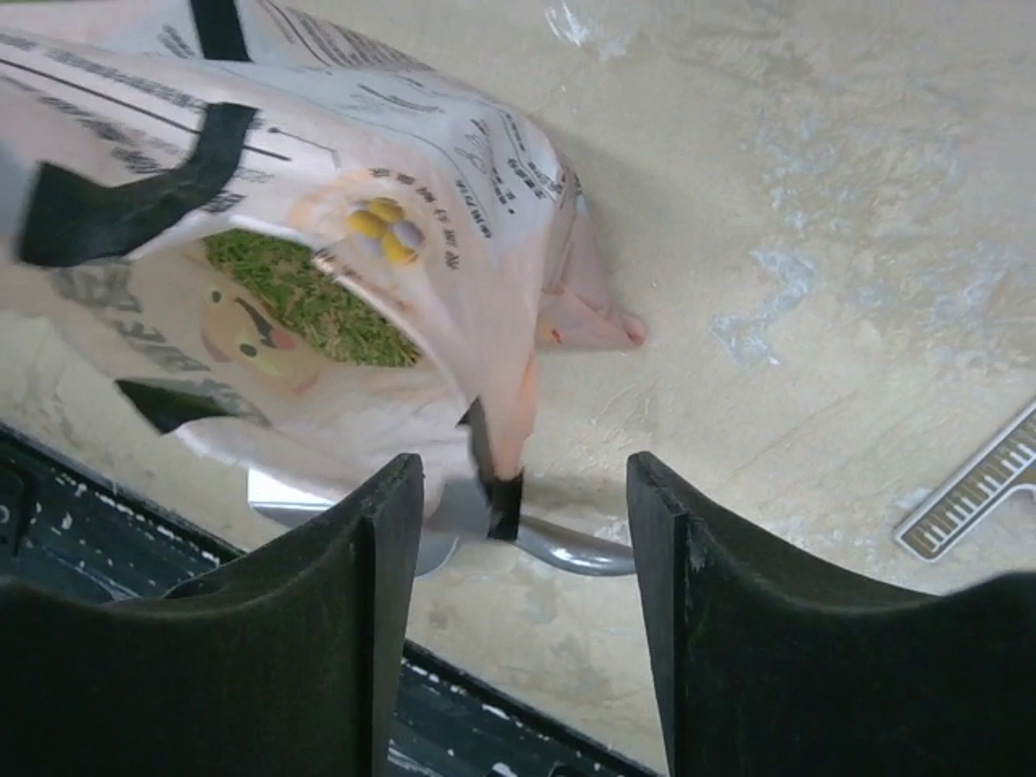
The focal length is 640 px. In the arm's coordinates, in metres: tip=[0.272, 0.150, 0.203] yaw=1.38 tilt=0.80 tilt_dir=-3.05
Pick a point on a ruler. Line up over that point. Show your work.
Ruler: at (1001, 470)
Spot straight below the gripper: (523, 464)
Gap right in the image ≈ 0.172 m
Gap up in the image ≈ -0.035 m
Image right, in the arm's axes = (cos(yaw), sin(yaw)) = (cos(1.38), sin(1.38)) = (0.190, 0.982)
Image up, in the arm's axes = (-sin(yaw), cos(yaw)) = (-0.982, 0.190)
Move = gap right × image right + gap up × image up = 0.172 × (0.190, 0.982) + (-0.035) × (-0.982, 0.190) = (0.067, 0.162) m
Target = tip + move = (0.272, 0.150) + (0.067, 0.162) = (0.339, 0.312) m
Distance to move = √(0.067² + 0.162²) = 0.175 m
Lined up before the move (within 0.02 m)? 0.175 ≥ 0.02, so no
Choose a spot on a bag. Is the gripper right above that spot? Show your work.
Bag: at (174, 122)
Spot straight below the gripper: (523, 464)
Gap right in the image ≈ -0.093 m
Gap up in the image ≈ 0.084 m
Image right, in the arm's axes = (cos(yaw), sin(yaw)) = (cos(1.38), sin(1.38)) = (0.190, 0.982)
Image up, in the arm's axes = (-sin(yaw), cos(yaw)) = (-0.982, 0.190)
Move = gap right × image right + gap up × image up = -0.093 × (0.190, 0.982) + 0.084 × (-0.982, 0.190) = (-0.100, -0.075) m
Target = tip + move = (0.272, 0.150) + (-0.100, -0.075) = (0.172, 0.075) m
Distance to move = √((-0.100)² + (-0.075)²) = 0.125 m
Lined up (within 0.02 m)? 0.125 ≥ 0.02, so no
